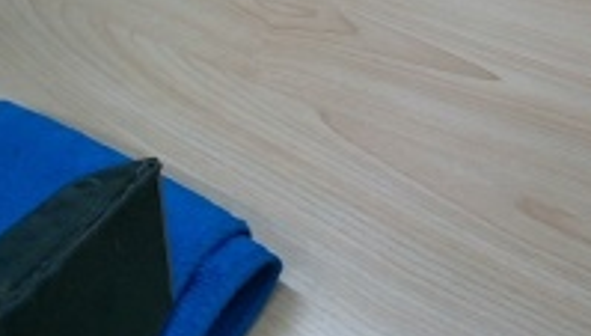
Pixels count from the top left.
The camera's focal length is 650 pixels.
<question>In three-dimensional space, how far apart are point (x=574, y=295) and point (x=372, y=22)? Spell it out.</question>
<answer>sixteen centimetres</answer>
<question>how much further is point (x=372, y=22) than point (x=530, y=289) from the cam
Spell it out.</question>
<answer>ten centimetres</answer>
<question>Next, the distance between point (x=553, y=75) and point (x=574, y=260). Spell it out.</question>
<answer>nine centimetres</answer>
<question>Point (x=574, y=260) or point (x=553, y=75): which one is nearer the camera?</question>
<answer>point (x=574, y=260)</answer>
